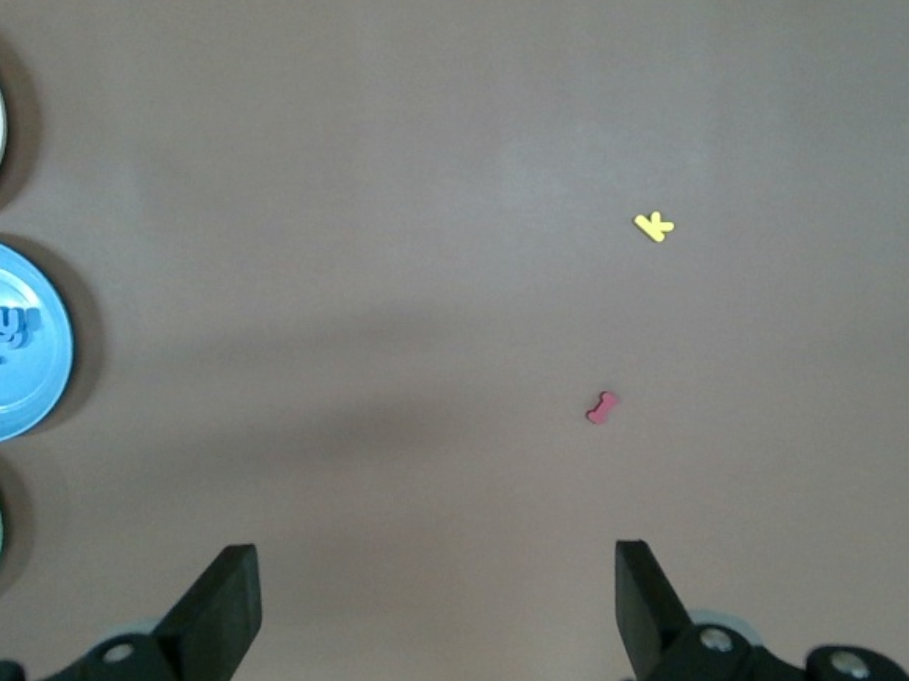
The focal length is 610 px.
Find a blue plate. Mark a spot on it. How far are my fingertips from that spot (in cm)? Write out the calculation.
Where the fingertips would meet: pixel (438, 551), depth ≈ 16.4 cm
Blue plate: pixel (24, 351), depth ≈ 57.4 cm
Ahead = object depth − fingertip depth = 57.4 − 16.4 = 41.0 cm
Right of the fingertips ≈ -42.3 cm
Down from the fingertips ≈ -4.0 cm
Total distance = √(ahead² + right² + down²) = √(41.0² + (-42.3)² + (-4.0)²) = 59.0 cm
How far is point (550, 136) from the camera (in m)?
0.565
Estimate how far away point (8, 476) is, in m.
0.596
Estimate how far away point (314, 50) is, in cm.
54.9
